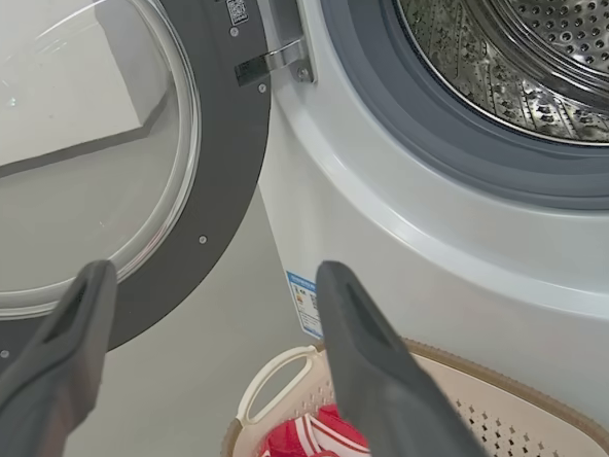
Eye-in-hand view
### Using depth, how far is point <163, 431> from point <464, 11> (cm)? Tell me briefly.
About 61.2cm.

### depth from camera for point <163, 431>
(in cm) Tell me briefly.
About 62.3cm.

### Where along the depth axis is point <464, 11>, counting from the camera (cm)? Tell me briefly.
Around 59.8cm.

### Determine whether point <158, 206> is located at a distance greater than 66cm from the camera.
No

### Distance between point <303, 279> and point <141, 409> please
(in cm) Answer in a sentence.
It's about 28.0cm.

